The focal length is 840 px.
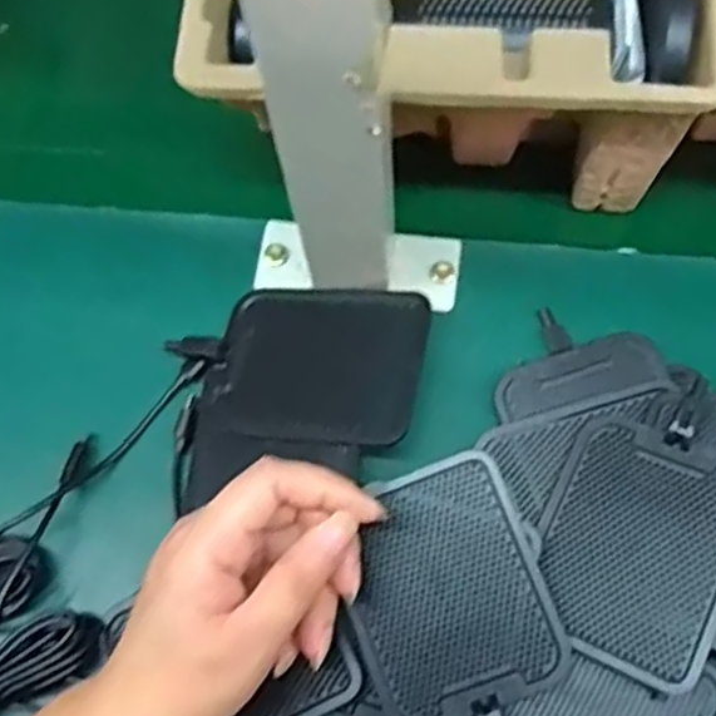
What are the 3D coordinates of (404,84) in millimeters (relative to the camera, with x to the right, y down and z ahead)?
(19, -109, 339)

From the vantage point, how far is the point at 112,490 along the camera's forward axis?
399 millimetres

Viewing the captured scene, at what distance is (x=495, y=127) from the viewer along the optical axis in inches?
16.64

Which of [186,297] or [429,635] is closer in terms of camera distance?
[429,635]

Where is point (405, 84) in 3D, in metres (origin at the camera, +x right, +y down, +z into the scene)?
(0.019, -0.110, 0.339)

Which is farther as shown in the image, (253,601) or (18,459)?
(18,459)

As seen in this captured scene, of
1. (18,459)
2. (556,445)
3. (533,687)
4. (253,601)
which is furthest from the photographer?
(18,459)

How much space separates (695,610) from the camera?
32.9 centimetres

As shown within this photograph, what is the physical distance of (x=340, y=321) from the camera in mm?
397

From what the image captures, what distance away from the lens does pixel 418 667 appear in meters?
0.341

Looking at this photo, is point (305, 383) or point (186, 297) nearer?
point (305, 383)

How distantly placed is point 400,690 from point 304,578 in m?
0.078

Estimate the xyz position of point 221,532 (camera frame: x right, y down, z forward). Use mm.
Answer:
(-48, 62, 297)

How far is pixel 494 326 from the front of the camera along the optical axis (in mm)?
409

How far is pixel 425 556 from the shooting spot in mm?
347

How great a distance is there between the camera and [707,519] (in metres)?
0.341

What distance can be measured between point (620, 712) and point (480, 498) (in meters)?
0.103

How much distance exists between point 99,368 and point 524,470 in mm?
236

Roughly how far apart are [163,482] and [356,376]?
4.36 inches

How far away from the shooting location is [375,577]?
349mm

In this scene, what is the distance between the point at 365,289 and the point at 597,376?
0.115 meters

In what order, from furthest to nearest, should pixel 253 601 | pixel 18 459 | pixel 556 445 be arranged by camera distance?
pixel 18 459
pixel 556 445
pixel 253 601

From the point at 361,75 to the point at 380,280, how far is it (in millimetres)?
143
